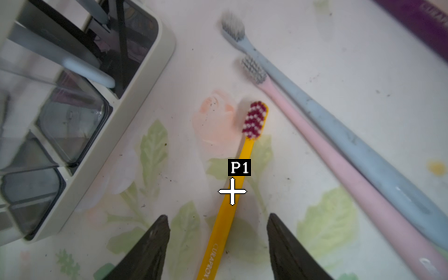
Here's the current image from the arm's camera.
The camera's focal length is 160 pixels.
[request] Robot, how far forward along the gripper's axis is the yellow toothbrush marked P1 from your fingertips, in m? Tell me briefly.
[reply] 0.021 m along the approach axis.
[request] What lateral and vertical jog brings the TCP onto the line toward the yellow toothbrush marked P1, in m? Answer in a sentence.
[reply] Move the gripper 0.010 m right and 0.004 m up.
